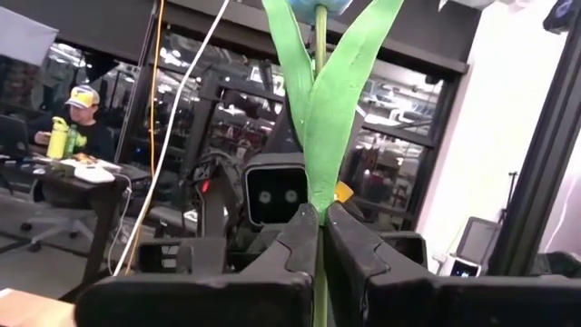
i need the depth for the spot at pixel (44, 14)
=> 257 centimetres
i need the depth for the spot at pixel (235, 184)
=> 41 centimetres
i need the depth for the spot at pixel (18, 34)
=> 237 centimetres
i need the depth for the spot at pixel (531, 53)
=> 270 centimetres
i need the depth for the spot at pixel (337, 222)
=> 9 centimetres
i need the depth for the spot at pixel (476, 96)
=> 299 centimetres
